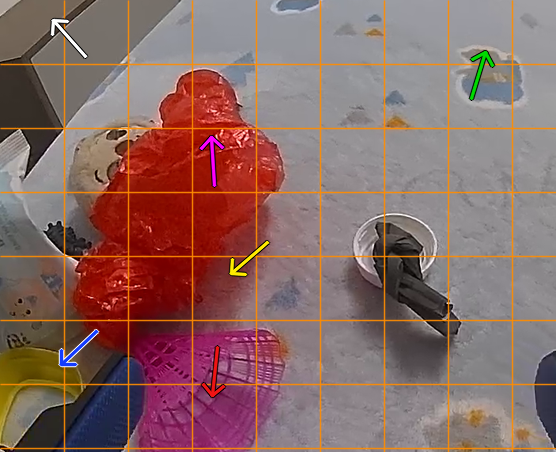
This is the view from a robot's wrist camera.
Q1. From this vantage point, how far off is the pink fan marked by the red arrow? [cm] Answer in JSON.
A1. {"estimate_cm": 20.5}

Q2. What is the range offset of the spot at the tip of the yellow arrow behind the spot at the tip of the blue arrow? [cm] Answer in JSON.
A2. {"estimate_cm": 3.7}

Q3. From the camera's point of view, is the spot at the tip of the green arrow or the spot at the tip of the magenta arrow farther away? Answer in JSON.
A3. {"estimate": "spot at the tip of the green arrow"}

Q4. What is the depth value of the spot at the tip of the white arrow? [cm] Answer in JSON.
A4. {"estimate_cm": 77.7}

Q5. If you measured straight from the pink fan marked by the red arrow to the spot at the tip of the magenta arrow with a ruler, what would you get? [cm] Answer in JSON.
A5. {"estimate_cm": 11.0}

